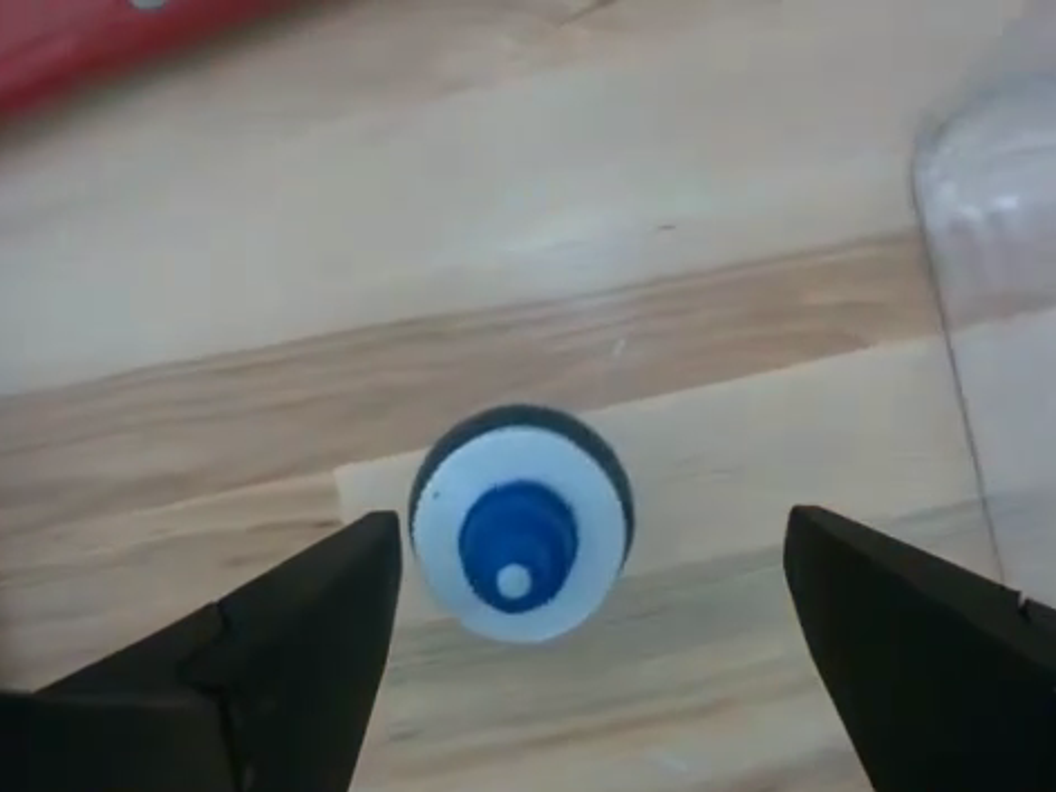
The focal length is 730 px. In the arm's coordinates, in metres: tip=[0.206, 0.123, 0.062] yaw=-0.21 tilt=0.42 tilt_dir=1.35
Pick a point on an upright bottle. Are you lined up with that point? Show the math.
Upright bottle: pixel (522, 526)
Going straight down, the gripper lands at: (602, 534)
Error right in the picture: about -0.012 m
Error up in the picture: about 0.002 m
Picture right, in the arm's axes = (cos(yaw), sin(yaw)) = (cos(-0.21), sin(-0.21)) = (0.978, -0.208)
Picture up, in the arm's axes = (-sin(yaw), cos(yaw)) = (0.208, 0.978)
Move = error right * picture right + error up * picture up = -0.012 * (0.978, -0.208) + 0.002 * (0.208, 0.978) = (-0.011, 0.004) m
Goal = tip + move = (0.206, 0.123) + (-0.011, 0.004) = (0.195, 0.127) m
Length of the move = sqrt((-0.011)^2 + 0.004^2) = 0.012 m
Lined up (within 0.02 m)? 0.012 < 0.02, so yes
